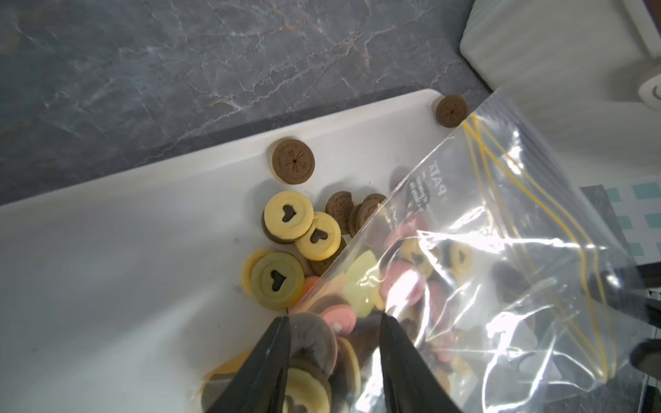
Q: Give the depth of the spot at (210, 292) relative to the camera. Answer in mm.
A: 136
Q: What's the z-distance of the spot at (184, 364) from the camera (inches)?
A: 4.9
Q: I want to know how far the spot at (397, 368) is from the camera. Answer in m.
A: 0.072
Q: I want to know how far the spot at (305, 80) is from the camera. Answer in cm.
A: 19.2
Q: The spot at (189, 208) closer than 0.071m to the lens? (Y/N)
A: N.
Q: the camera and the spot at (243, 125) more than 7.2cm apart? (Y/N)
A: Y.
